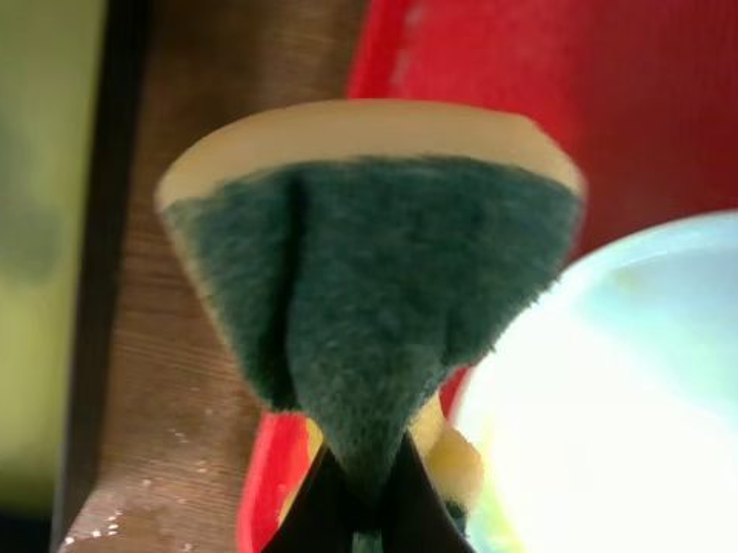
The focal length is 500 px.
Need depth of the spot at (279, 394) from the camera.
0.068 metres.
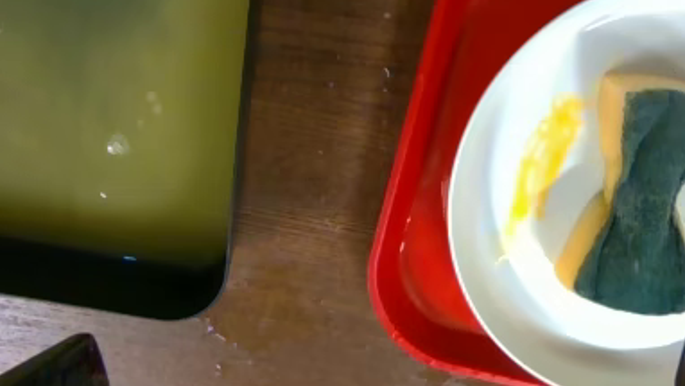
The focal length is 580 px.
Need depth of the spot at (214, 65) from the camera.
0.250 metres.
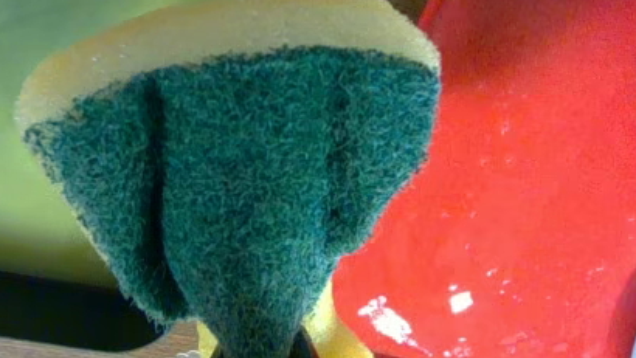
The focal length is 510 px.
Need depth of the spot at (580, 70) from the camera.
0.261 metres.
